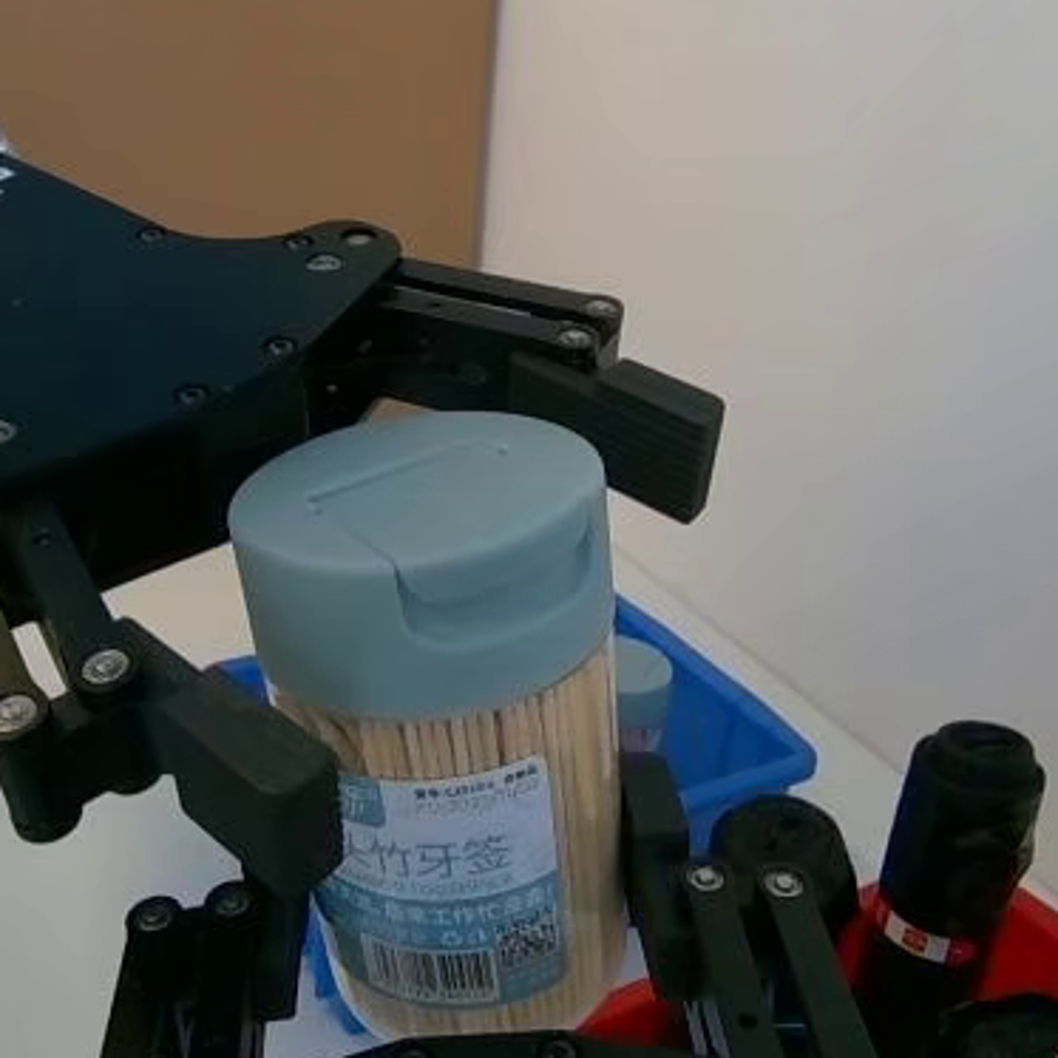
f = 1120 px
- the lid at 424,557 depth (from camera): 12 cm.
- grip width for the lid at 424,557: 4 cm.
